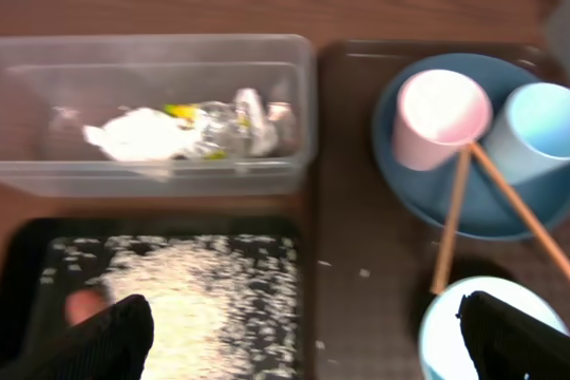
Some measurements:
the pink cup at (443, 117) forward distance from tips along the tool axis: 25.2 centimetres.
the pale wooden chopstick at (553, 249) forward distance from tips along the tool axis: 15.9 centimetres.
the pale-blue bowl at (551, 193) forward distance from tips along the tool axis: 22.2 centimetres.
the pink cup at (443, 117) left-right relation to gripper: Right.
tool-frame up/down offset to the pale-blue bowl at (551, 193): Down: 7.4 centimetres.
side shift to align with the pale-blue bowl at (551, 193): Right: 23.8 centimetres.
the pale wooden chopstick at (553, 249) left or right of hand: Right.
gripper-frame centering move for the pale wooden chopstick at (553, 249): Right: 20.5 centimetres, then down: 9.4 centimetres.
